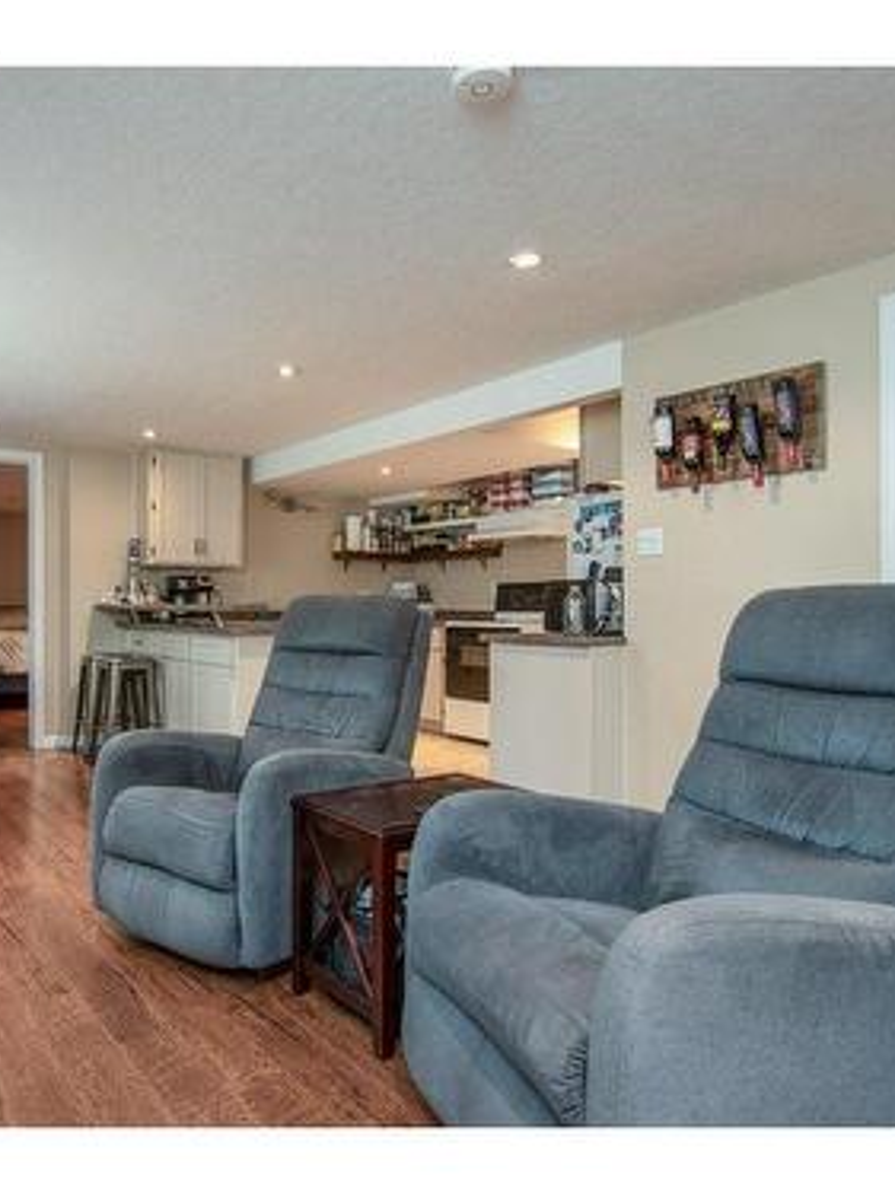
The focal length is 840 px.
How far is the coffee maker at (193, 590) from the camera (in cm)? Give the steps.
Endpoints: (164, 590), (216, 590)
True size ≈ 39.6 cm
Apparent size = 216 - 164 = 52 px
Depth = focal length * true size / apparent size = 840 * 39.6 / 52 = 639.7 cm
